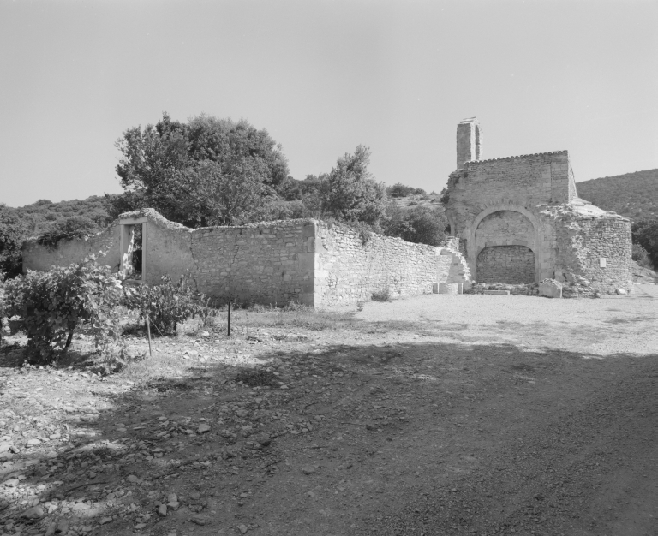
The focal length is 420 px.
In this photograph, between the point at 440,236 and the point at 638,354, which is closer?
the point at 638,354

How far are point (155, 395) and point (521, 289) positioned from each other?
16.7 meters

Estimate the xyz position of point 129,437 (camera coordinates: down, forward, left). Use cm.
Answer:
(136, 338, 160)

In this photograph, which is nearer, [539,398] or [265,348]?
[539,398]

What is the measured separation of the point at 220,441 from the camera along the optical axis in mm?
3373

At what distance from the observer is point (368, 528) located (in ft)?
7.70

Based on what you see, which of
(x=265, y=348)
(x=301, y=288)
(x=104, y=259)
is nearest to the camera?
(x=265, y=348)

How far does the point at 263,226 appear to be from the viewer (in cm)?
1165

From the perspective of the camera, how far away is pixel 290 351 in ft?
20.8

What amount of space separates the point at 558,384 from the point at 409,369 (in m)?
1.72

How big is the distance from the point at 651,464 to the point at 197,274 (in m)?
11.3

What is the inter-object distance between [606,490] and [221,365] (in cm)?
422

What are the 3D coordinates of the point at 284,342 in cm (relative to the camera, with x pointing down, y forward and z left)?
(122, 696, 73)

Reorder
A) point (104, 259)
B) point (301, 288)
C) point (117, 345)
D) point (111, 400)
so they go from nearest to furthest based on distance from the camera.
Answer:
point (111, 400)
point (117, 345)
point (301, 288)
point (104, 259)

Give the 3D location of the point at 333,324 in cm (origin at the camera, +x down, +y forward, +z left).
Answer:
(116, 870, -10)

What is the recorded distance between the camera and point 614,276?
18.6 metres

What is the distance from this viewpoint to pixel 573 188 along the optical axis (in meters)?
24.8

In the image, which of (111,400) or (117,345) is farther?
(117,345)

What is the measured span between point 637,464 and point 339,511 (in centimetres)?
222

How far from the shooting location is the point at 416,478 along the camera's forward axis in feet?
9.44

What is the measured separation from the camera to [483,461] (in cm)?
311

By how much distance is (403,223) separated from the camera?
30188 mm

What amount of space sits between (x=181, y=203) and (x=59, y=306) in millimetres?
14345
